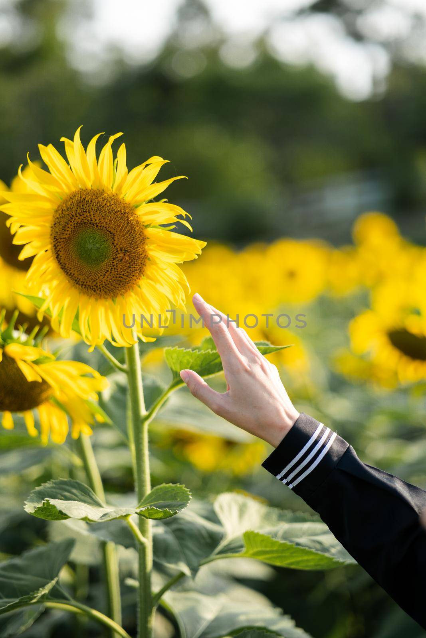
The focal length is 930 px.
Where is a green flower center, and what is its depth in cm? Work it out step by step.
Pixel: (99, 243)
Opposite edges: (76, 191), (121, 294)
Size in pixels = sqrt((121 - 76)**2 + (294 - 191)**2) = 112 px
Actual size ~ 12.0 cm
Distance = focal length * actual size / size in pixels = 930 * 12.0 / 112 = 99.6 cm
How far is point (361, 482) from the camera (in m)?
0.92
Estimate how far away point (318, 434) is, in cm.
92.1
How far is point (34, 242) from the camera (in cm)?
98.7
